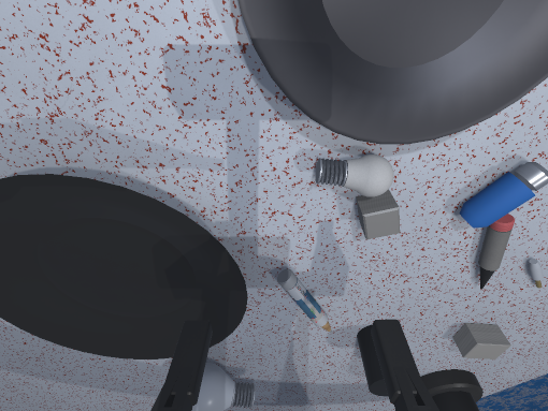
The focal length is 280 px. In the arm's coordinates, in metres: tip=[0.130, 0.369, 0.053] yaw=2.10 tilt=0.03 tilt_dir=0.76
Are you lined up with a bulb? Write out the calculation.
Bulb: pixel (357, 174)
Where the gripper would land: (286, 174)
Error right in the picture ≈ 0.043 m
Error up in the picture ≈ 0.013 m
Picture right, in the arm's axes = (cos(yaw), sin(yaw)) = (cos(2.10), sin(2.10)) = (-0.505, 0.863)
Picture up, in the arm's axes = (-sin(yaw), cos(yaw)) = (-0.863, -0.505)
Move = error right × picture right + error up × picture up = 0.043 × (-0.505, 0.863) + 0.013 × (-0.863, -0.505) = (-0.033, 0.031) m
New position = tip + move = (0.130, 0.369) + (-0.033, 0.031) = (0.097, 0.400) m
Length of the move = √((-0.033)² + 0.031²) = 0.045 m
Lined up (within 0.02 m)? 0.045 ≥ 0.02, so no
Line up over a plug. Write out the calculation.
Plug: pixel (504, 194)
Where the gripper would land: (286, 174)
Error right in the picture ≈ 0.143 m
Error up in the picture ≈ -0.005 m
Picture right, in the arm's axes = (cos(yaw), sin(yaw)) = (cos(2.10), sin(2.10)) = (-0.505, 0.863)
Picture up, in the arm's axes = (-sin(yaw), cos(yaw)) = (-0.863, -0.505)
Move = error right × picture right + error up × picture up = 0.143 × (-0.505, 0.863) + (-0.005) × (-0.863, -0.505) = (-0.068, 0.126) m
New position = tip + move = (0.130, 0.369) + (-0.068, 0.126) = (0.062, 0.495) m
Length of the move = √((-0.068)² + 0.126²) = 0.143 m
Lined up before the move (within 0.02 m)? 0.143 ≥ 0.02, so no
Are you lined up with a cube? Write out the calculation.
Cube: pixel (378, 215)
Where the gripper would land: (286, 174)
Error right in the picture ≈ 0.061 m
Error up in the picture ≈ -0.017 m
Picture right, in the arm's axes = (cos(yaw), sin(yaw)) = (cos(2.10), sin(2.10)) = (-0.505, 0.863)
Picture up, in the arm's axes = (-sin(yaw), cos(yaw)) = (-0.863, -0.505)
Move = error right × picture right + error up × picture up = 0.061 × (-0.505, 0.863) + (-0.017) × (-0.863, -0.505) = (-0.016, 0.061) m
New position = tip + move = (0.130, 0.369) + (-0.016, 0.061) = (0.114, 0.430) m
Length of the move = √((-0.016)² + 0.061²) = 0.063 m
Lined up (within 0.02 m)? 0.063 ≥ 0.02, so no
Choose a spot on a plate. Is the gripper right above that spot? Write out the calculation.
Plate: pixel (426, 9)
Where the gripper would land: (286, 174)
Error right in the picture ≈ 0.067 m
Error up in the picture ≈ 0.094 m
Picture right, in the arm's axes = (cos(yaw), sin(yaw)) = (cos(2.10), sin(2.10)) = (-0.505, 0.863)
Picture up, in the arm's axes = (-sin(yaw), cos(yaw)) = (-0.863, -0.505)
Move = error right × picture right + error up × picture up = 0.067 × (-0.505, 0.863) + 0.094 × (-0.863, -0.505) = (-0.115, 0.010) m
New position = tip + move = (0.130, 0.369) + (-0.115, 0.010) = (0.015, 0.379) m
Length of the move = √((-0.115)² + 0.010²) = 0.115 m
Lined up (within 0.02 m)? 0.115 ≥ 0.02, so no
